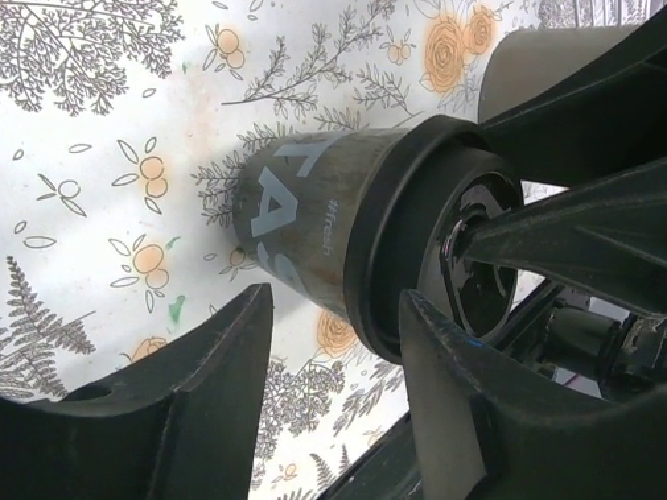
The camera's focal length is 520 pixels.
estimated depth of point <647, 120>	19.3 cm.
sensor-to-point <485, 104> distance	34.8 cm.
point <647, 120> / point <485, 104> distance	16.4 cm.
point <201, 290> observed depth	23.2 cm.
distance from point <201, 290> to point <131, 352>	3.9 cm.
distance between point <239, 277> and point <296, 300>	4.1 cm.
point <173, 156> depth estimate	20.8 cm.
